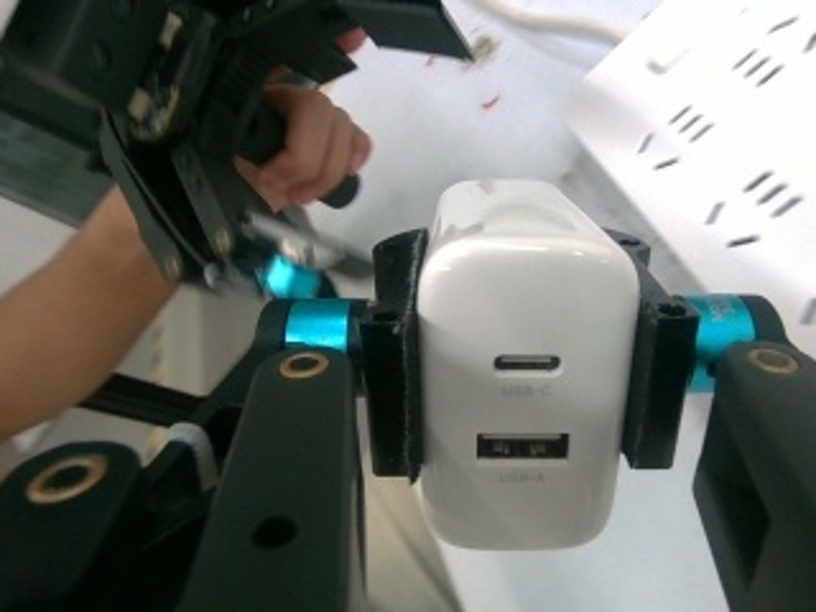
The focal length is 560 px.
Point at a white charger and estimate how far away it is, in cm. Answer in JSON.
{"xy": [526, 291], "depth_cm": 8.2}
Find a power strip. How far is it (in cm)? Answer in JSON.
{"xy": [789, 126], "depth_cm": 16.1}
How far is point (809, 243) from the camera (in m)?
0.145
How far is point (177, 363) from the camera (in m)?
2.381
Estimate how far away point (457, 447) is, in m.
0.091
